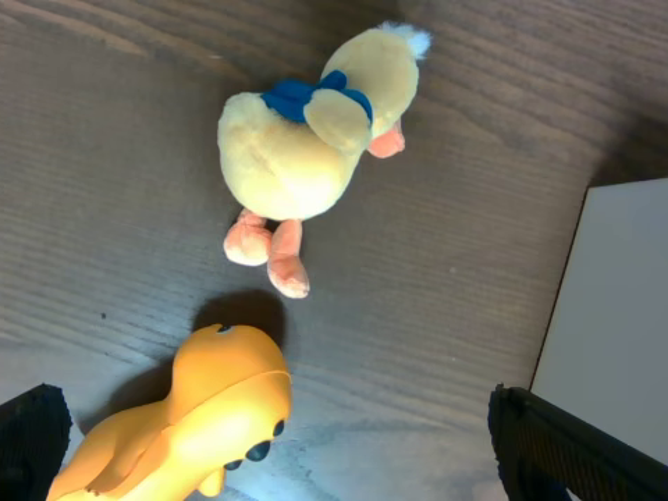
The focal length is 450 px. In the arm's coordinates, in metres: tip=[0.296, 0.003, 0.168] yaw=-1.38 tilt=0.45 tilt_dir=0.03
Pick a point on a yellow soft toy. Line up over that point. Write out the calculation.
Yellow soft toy: at (301, 130)
Where the gripper would land: (250, 303)
Error right in the image: about 0.021 m
Error up in the image: about 0.088 m
Image right, in the arm's axes = (cos(yaw), sin(yaw)) = (cos(-1.38), sin(-1.38)) = (0.190, -0.982)
Image up, in the arm's axes = (-sin(yaw), cos(yaw)) = (0.982, 0.190)
Move = error right * image right + error up * image up = 0.021 * (0.190, -0.982) + 0.088 * (0.982, 0.190) = (0.090, -0.004) m
New position = tip + move = (0.296, 0.003) + (0.090, -0.004) = (0.386, -0.001) m
Distance to move = sqrt(0.090^2 + (-0.004)^2) = 0.090 m
Lined up already (within 0.02 m)? 0.090 >= 0.02, so no
